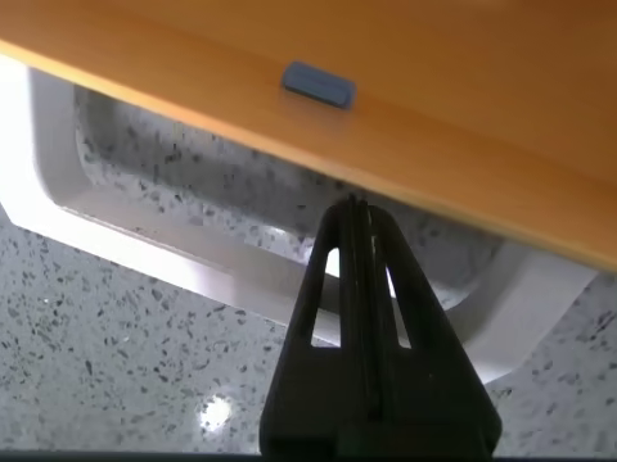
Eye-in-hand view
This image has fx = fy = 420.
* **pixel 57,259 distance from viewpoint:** 0.162 m.
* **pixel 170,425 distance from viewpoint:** 0.187 m.
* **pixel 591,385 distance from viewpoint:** 0.141 m.
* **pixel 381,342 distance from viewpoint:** 0.078 m.
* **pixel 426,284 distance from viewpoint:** 0.094 m.
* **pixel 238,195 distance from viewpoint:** 0.138 m.
